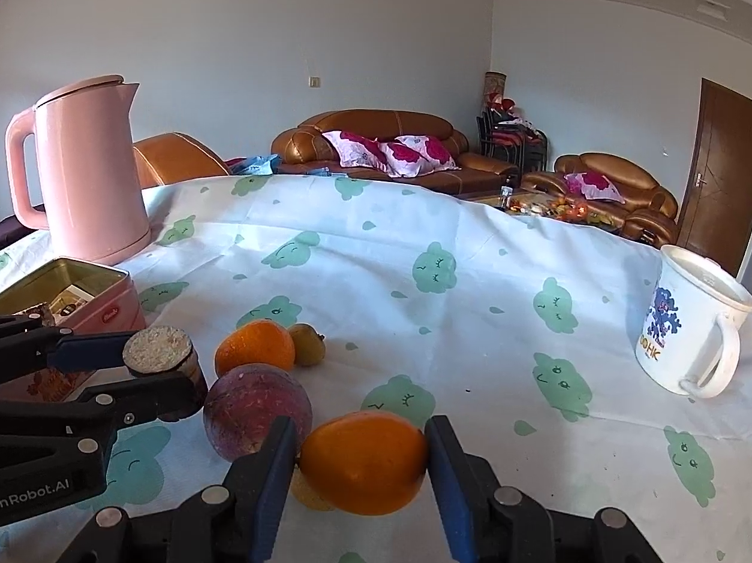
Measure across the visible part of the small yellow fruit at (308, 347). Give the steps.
True size ≈ 2.7 cm
Edges: (304, 323), (312, 365)
Size in pixels = √((312 - 304)² + (365 - 323)²) = 43 px
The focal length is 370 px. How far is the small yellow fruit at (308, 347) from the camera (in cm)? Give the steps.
Distance from the camera = focal length × true size / size in pixels = 370 × 2.7 / 43 = 23.2 cm
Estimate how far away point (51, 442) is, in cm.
7.9
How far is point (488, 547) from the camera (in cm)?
6.0
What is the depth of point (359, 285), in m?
0.317
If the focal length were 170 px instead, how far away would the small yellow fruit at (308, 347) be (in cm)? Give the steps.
Distance from the camera = focal length × true size / size in pixels = 170 × 2.7 / 43 = 10.7 cm
